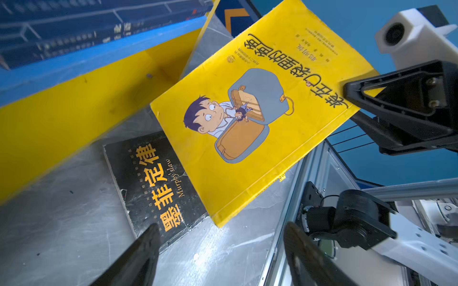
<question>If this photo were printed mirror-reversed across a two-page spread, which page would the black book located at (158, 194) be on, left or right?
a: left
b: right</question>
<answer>b</answer>
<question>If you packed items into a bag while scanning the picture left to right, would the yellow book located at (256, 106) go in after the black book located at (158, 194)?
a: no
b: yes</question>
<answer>b</answer>
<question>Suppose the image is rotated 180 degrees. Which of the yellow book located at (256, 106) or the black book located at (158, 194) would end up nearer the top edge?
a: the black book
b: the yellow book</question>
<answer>a</answer>
